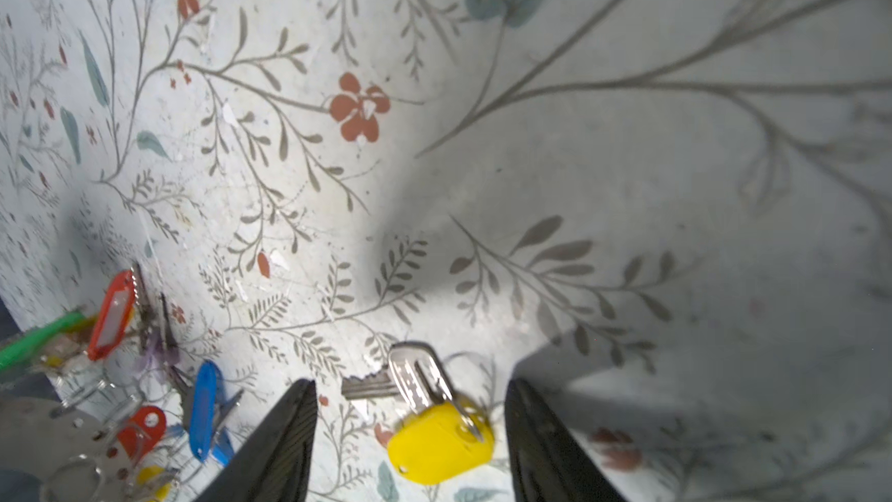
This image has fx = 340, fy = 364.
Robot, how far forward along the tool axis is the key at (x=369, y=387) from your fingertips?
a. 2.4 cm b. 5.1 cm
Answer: a
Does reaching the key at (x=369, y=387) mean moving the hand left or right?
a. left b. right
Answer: a
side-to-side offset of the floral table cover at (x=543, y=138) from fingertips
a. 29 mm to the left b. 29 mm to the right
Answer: b
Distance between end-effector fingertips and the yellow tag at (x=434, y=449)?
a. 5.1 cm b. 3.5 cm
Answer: b
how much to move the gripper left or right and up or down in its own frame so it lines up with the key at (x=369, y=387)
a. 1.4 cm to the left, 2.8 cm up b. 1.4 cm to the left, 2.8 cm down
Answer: b
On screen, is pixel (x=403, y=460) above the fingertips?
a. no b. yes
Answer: a
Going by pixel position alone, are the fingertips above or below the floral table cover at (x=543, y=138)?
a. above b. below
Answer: b
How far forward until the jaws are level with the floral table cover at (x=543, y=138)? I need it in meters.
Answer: 0.008 m
